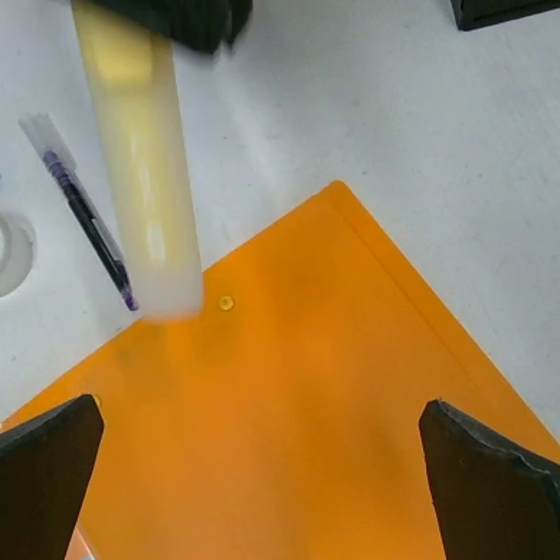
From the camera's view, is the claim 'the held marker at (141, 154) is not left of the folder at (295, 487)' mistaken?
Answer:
Yes
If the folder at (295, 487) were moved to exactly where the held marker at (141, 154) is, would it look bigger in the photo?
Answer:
Yes
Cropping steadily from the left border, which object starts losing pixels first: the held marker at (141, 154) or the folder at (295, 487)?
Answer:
The held marker
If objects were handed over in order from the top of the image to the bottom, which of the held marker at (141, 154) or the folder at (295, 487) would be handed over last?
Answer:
The folder
